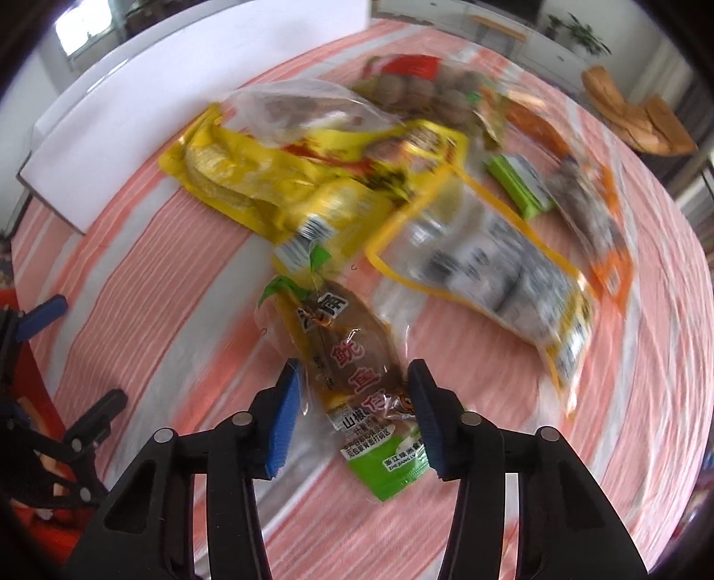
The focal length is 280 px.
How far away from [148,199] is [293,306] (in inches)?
6.10

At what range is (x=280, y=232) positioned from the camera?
13.6cm

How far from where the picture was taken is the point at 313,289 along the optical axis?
116 millimetres

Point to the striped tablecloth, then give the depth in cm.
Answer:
(179,312), 12.7 cm

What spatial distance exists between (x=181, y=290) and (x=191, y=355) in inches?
1.49

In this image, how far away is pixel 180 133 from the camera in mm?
179

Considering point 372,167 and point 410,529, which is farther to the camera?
point 372,167

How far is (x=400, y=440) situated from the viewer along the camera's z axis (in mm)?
98

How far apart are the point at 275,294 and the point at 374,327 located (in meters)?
0.047

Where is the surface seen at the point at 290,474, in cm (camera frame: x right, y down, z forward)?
(-2.9, 8.1, 10.4)

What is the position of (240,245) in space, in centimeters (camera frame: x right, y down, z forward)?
(-6.3, -2.9, 14.1)

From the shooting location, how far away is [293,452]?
0.107m

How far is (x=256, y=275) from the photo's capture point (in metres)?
0.135

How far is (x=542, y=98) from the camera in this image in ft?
0.675

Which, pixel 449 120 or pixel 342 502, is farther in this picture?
pixel 449 120

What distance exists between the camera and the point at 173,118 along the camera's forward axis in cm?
16.3

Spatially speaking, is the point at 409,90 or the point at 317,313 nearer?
the point at 317,313
